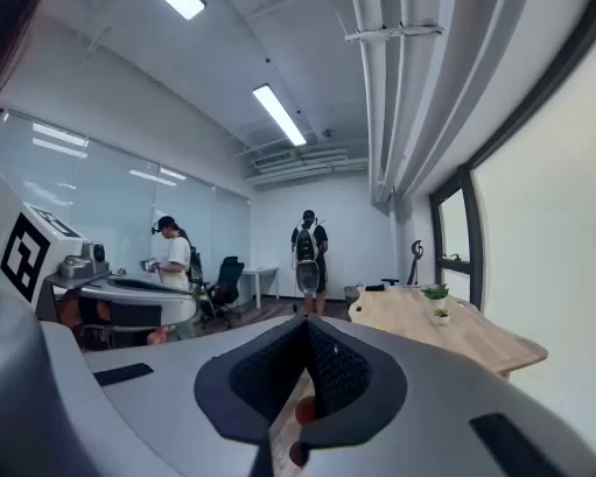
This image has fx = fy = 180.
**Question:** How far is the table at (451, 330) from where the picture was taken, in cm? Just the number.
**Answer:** 57.7

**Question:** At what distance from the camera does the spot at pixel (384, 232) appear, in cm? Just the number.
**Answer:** 322.1

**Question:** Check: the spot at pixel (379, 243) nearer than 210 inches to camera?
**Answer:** yes

